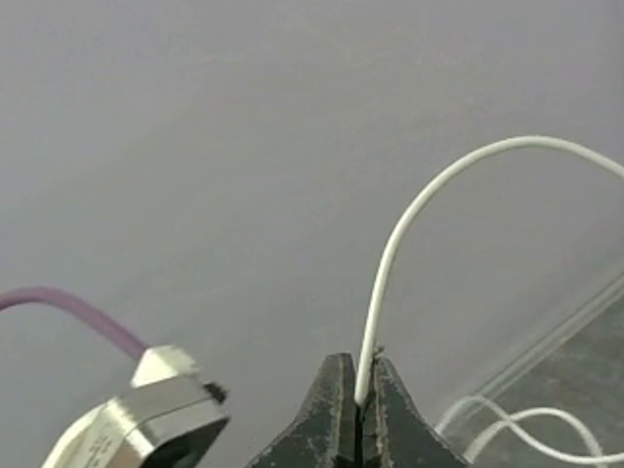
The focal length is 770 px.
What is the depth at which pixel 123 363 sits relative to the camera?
0.66 metres

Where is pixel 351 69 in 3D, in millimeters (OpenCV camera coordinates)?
(36, -142, 669)

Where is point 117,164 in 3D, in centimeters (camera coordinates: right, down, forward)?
(-14.9, -5.3, 60.8)

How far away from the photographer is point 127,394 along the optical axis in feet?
0.82

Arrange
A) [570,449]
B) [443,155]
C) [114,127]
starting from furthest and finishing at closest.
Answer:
[443,155]
[570,449]
[114,127]

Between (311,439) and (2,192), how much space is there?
0.53 m

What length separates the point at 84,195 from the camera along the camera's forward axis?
60.5cm

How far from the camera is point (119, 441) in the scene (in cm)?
24.2

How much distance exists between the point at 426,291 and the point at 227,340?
21.7 cm

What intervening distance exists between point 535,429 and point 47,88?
1.720ft

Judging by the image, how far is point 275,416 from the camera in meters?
0.75

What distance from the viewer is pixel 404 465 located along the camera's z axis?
0.09 metres

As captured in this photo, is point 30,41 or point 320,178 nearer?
point 30,41

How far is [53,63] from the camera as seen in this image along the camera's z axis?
1.851 ft

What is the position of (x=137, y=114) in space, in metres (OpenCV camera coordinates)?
(-0.132, -0.091, 0.602)

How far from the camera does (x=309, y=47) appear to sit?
0.65 m

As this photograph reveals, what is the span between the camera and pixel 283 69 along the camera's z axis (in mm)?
643

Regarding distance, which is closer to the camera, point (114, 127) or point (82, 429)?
point (82, 429)

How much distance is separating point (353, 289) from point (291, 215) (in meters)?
0.11

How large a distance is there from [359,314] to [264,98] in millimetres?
240

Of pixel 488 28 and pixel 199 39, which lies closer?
pixel 199 39

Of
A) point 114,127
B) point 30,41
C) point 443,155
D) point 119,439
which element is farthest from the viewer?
point 443,155

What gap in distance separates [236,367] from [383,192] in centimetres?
21.5
